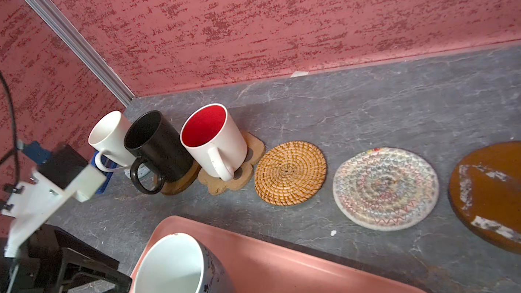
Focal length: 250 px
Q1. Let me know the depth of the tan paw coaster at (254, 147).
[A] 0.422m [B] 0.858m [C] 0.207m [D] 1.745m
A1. [A]

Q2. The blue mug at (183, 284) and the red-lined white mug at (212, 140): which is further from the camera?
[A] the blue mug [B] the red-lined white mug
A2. [B]

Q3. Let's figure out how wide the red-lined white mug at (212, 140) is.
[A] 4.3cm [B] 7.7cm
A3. [B]

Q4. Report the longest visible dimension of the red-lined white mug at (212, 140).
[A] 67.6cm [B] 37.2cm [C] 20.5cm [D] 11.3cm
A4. [D]

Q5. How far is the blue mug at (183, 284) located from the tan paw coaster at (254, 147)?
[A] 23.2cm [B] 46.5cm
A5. [A]

